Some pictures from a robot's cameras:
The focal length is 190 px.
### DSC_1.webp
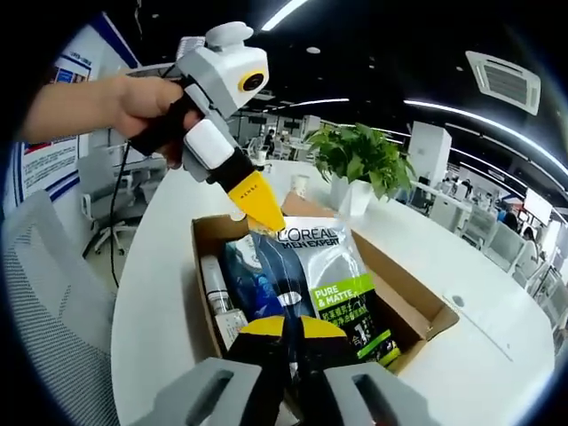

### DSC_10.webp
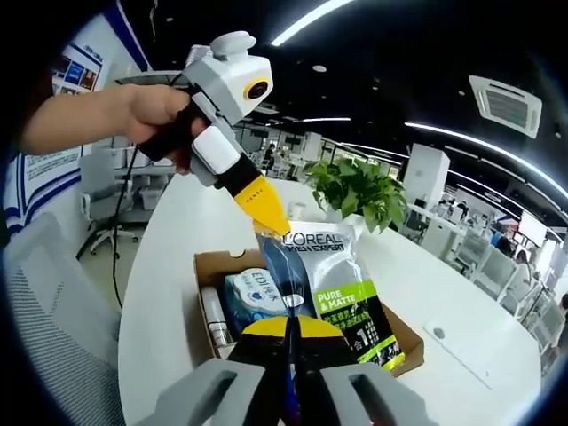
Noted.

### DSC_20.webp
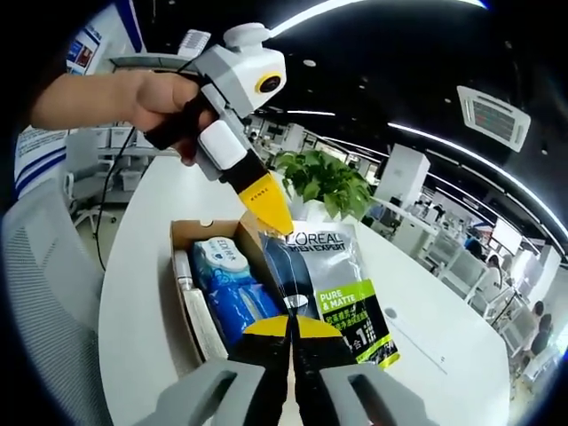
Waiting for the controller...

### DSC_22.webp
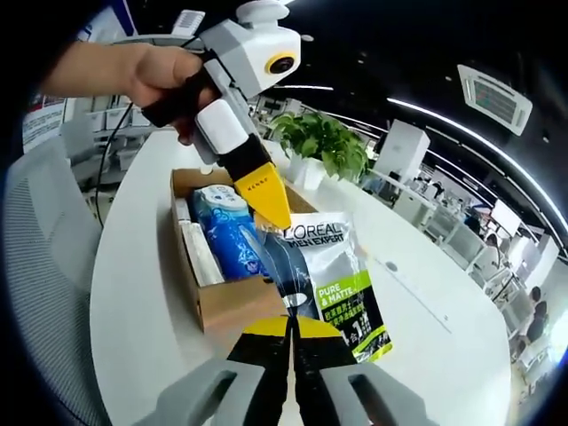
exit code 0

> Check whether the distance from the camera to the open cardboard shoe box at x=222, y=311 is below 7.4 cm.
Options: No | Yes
No
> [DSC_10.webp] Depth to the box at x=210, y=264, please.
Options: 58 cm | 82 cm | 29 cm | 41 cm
29 cm
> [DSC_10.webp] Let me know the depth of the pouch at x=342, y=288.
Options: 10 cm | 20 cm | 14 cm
14 cm
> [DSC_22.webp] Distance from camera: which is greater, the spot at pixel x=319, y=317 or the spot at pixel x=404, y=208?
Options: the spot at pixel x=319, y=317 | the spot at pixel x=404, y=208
the spot at pixel x=404, y=208
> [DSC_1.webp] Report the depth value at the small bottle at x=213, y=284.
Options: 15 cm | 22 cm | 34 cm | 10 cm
22 cm
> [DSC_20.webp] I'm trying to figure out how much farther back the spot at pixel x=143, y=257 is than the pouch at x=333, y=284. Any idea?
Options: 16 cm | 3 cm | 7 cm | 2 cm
16 cm
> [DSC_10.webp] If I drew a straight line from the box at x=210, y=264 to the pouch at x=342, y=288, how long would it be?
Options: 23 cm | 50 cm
23 cm
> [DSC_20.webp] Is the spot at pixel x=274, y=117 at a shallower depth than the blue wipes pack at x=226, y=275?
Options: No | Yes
No
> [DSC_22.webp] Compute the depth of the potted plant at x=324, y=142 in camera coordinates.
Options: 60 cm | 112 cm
60 cm
